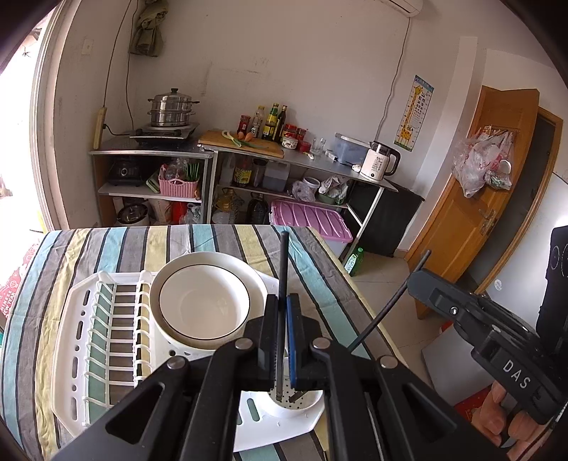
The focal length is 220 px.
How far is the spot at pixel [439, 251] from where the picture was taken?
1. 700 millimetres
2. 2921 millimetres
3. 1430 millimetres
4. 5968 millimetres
3.
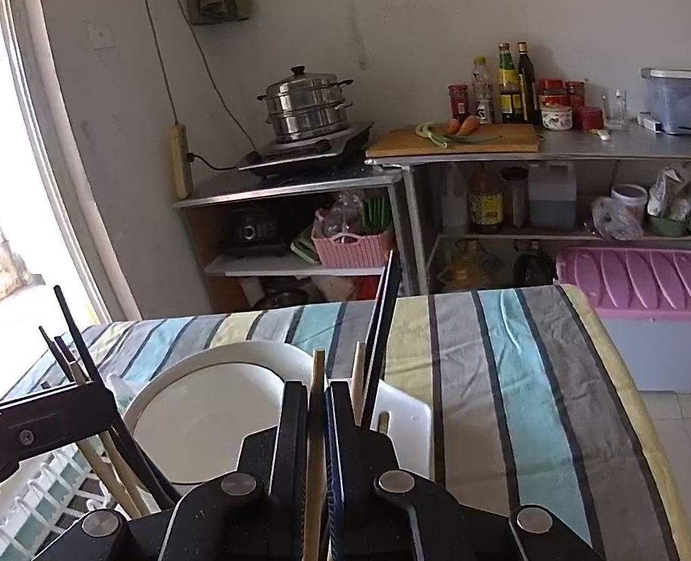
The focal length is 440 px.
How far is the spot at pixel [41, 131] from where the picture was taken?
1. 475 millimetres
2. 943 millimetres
2.
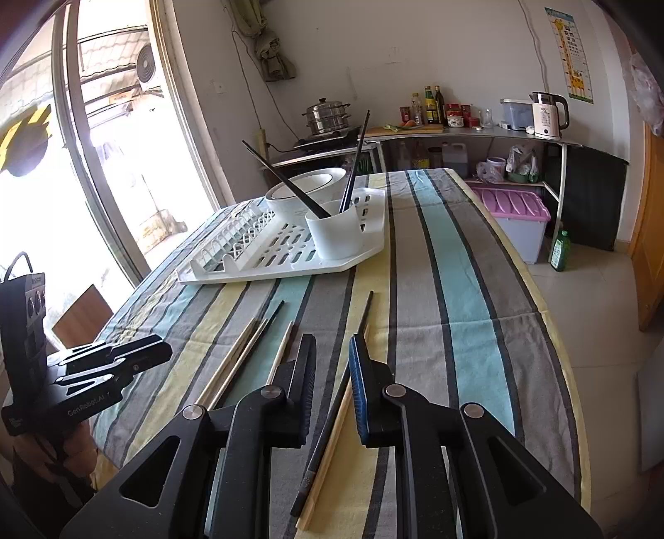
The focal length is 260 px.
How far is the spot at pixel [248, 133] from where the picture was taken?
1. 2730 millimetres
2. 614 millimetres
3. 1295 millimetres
3.
